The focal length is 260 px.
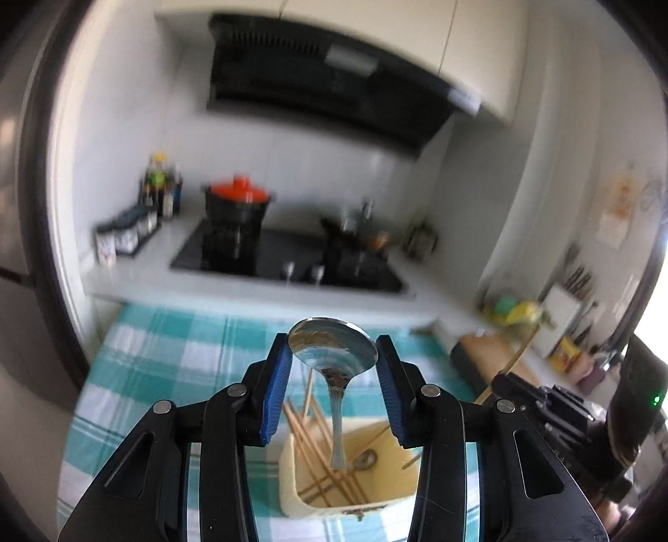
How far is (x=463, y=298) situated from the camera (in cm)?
92.7

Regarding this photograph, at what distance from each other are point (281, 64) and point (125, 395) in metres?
0.975

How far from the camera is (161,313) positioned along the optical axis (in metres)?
0.510

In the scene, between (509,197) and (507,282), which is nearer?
(509,197)

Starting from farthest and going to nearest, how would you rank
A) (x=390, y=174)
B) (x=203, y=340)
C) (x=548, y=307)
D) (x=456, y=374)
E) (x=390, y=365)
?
(x=390, y=174) → (x=548, y=307) → (x=456, y=374) → (x=203, y=340) → (x=390, y=365)

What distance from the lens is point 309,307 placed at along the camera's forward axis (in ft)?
2.079

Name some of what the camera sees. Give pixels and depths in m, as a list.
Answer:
- white counter (250, 292): 0.616 m

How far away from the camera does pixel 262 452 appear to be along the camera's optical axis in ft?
1.092

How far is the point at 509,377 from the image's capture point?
0.162 metres

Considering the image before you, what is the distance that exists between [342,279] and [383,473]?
23.07 inches

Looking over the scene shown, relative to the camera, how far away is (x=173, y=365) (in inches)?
16.34

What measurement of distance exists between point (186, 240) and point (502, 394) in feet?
2.850

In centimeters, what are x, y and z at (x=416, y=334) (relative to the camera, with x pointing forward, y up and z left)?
(74.8, -17.8, -26.0)

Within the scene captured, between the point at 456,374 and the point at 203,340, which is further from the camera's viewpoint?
the point at 456,374

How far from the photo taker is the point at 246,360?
49.4 centimetres

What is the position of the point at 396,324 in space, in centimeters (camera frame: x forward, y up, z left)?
(72.4, -14.1, -18.8)

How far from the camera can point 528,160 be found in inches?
25.59

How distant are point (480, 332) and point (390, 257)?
0.536m
